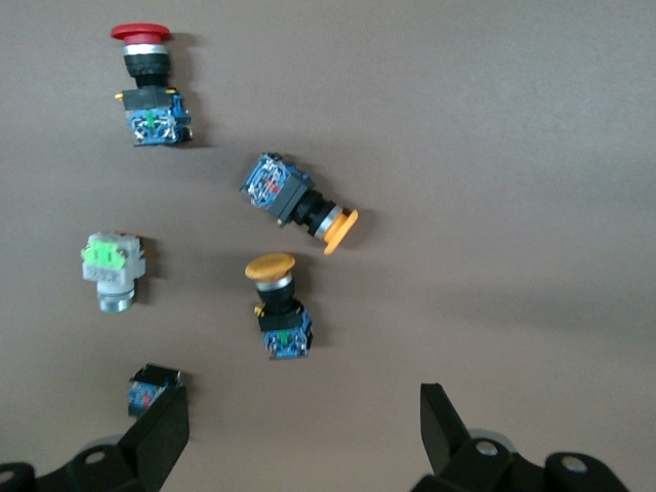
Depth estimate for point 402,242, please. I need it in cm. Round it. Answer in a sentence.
Along the camera's viewing axis, point 402,242 is 30 cm out.

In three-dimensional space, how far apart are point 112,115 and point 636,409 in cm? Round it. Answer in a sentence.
The real-world distance between point 112,115 and point 636,409 is approximately 47 cm.

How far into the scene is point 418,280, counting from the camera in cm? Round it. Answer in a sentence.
From the lens, point 418,280 is about 31 cm away.

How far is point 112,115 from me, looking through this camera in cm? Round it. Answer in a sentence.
Relative to the camera, point 112,115 sits at a depth of 31 cm.

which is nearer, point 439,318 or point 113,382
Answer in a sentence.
Point 439,318 and point 113,382 differ in depth, and the closer of them is point 439,318.

